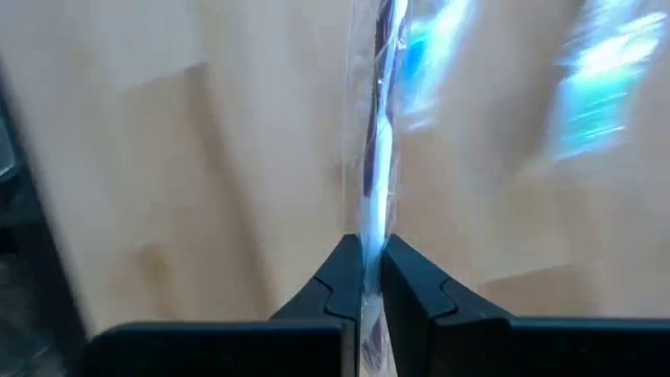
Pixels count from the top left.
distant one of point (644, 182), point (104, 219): Point (104, 219)
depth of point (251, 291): 149 millimeters
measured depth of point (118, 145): 150 millimeters
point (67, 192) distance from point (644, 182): 244 millimeters
